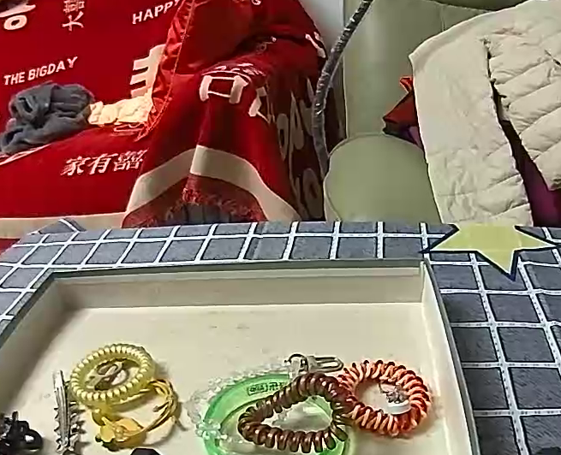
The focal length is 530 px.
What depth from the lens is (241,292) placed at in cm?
38.0

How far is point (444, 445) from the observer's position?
0.246 metres

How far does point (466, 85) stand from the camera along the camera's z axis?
0.728 m

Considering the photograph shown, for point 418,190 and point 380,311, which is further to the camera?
point 418,190

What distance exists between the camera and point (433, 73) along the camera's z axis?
0.821 metres

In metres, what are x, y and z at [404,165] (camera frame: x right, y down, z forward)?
(0.184, -0.097, 0.779)

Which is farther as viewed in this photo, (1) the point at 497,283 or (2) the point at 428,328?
(1) the point at 497,283

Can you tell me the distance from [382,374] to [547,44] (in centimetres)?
58.8

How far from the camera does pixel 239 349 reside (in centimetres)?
33.6

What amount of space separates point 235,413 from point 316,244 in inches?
8.30

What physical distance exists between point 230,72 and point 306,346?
2.453 ft

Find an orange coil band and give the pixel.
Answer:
(390, 397)

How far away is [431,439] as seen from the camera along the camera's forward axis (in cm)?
25.1

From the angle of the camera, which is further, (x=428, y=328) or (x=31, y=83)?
(x=31, y=83)

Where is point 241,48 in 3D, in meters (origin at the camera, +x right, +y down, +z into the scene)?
(-0.111, -0.477, 1.341)

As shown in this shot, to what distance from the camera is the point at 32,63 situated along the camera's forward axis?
1.609 metres

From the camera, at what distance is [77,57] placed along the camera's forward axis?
1582mm

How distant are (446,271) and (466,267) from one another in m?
0.019
